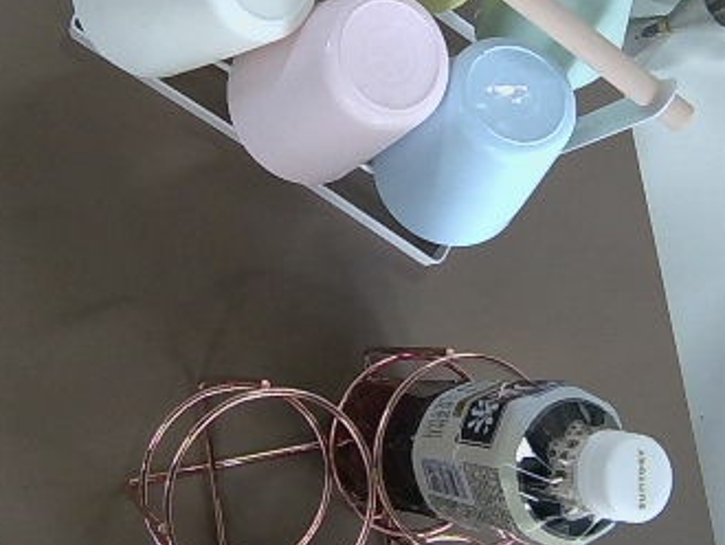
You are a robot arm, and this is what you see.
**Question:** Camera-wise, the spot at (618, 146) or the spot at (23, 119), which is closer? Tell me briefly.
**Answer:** The spot at (23, 119), I think.

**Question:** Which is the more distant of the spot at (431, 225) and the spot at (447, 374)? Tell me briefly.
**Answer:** The farther one is the spot at (447, 374).

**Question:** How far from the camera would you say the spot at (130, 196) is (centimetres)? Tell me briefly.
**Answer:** Around 51.1 centimeters.

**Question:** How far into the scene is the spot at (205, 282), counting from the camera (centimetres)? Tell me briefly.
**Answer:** About 52.1 centimeters from the camera.

